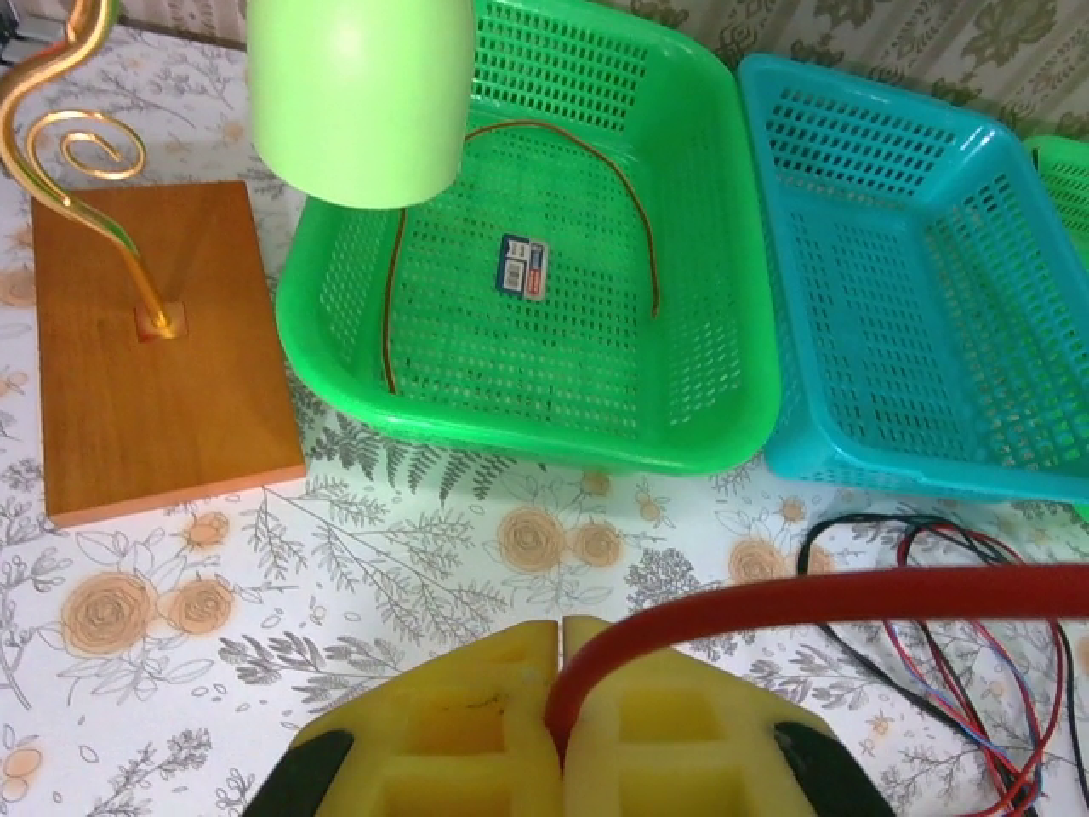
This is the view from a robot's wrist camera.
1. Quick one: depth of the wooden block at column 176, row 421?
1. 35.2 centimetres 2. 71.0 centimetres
1. 35.2 centimetres
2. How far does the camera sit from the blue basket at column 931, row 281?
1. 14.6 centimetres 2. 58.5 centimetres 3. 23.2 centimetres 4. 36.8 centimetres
2. 58.5 centimetres
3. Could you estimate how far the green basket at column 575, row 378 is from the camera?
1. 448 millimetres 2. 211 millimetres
1. 448 millimetres
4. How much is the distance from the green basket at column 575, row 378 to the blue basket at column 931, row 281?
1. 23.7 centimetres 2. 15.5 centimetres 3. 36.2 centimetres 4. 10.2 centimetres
3. 36.2 centimetres
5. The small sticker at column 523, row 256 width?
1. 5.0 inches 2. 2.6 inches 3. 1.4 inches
3. 1.4 inches
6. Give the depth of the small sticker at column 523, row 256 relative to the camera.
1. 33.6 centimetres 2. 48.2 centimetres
2. 48.2 centimetres
